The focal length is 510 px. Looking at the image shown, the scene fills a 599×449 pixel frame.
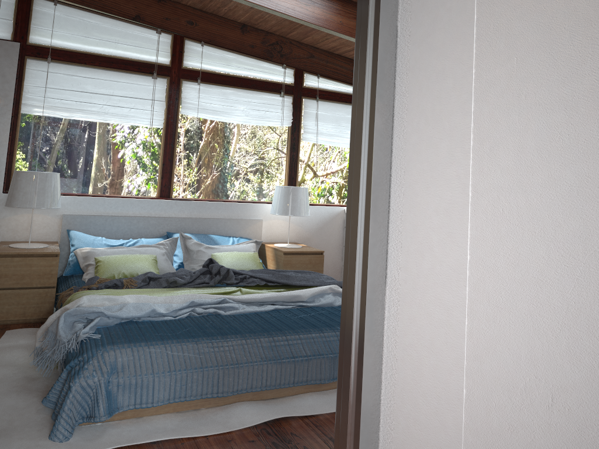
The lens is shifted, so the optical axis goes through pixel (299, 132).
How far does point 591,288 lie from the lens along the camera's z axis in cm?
69

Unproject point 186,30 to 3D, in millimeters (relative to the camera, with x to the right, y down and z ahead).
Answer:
(-1154, -1039, 5203)

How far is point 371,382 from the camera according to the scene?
1.05 meters

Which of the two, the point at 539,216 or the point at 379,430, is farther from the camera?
the point at 379,430

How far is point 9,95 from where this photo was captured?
4.31 metres

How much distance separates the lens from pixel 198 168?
514 cm

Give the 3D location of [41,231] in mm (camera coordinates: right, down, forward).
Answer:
(-2199, 848, 4356)

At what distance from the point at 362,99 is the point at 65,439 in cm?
202

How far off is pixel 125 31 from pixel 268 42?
1508mm

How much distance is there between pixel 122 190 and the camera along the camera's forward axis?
480 cm

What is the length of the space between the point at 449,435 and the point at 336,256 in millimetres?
4832

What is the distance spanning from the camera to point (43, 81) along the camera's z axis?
453 cm

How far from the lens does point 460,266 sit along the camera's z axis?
2.95 ft

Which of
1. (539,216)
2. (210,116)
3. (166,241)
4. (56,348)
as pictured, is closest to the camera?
(539,216)

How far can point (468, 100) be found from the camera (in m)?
0.92

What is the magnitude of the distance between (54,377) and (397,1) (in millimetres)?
2738

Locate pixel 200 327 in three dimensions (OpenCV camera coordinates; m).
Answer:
(-0.55, 1.10, 2.87)

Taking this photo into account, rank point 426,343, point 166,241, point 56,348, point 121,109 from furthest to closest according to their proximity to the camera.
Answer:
point 121,109, point 166,241, point 56,348, point 426,343

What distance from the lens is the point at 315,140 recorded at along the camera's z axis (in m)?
5.72

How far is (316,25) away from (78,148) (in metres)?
2.42

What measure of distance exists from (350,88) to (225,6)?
178cm

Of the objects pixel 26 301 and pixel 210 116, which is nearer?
pixel 26 301
